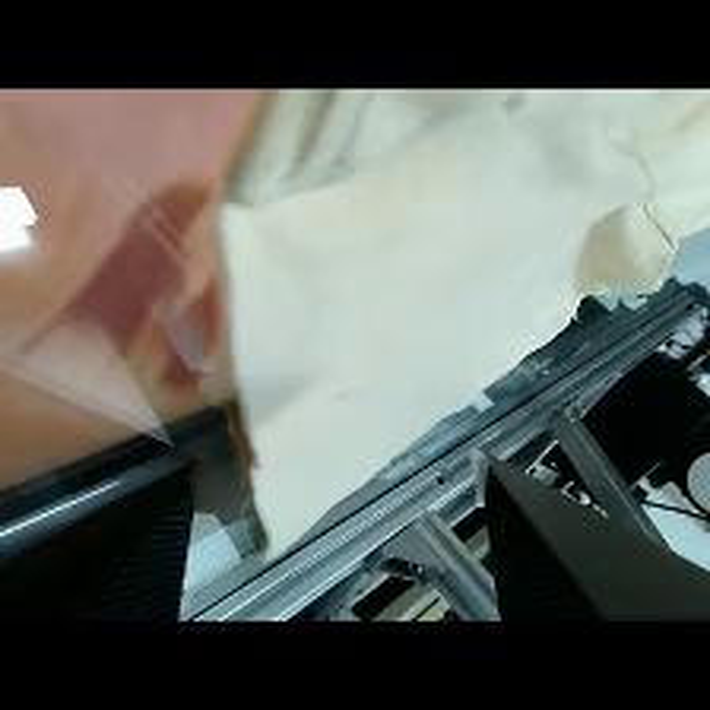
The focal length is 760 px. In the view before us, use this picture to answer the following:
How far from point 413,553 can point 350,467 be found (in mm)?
108

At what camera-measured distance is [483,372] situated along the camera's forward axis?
348 mm

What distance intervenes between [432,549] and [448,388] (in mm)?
119

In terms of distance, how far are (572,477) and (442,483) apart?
0.177 metres

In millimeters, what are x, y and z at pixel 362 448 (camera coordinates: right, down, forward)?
(13, 34, 319)

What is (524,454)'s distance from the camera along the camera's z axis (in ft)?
1.746

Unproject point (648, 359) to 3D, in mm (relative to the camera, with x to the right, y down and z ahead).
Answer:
(280, -7, 672)

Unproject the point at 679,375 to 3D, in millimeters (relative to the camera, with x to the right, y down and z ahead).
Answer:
(305, 7, 666)

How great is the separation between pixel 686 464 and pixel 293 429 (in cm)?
50.7

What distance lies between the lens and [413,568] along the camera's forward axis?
0.418 m

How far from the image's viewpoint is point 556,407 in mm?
533

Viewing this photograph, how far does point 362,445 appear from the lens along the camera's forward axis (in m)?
0.316

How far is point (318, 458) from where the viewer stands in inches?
11.63

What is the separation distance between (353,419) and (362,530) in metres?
0.114

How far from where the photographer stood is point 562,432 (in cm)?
53.5

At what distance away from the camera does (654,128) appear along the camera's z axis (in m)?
0.281

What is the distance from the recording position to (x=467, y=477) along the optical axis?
453mm
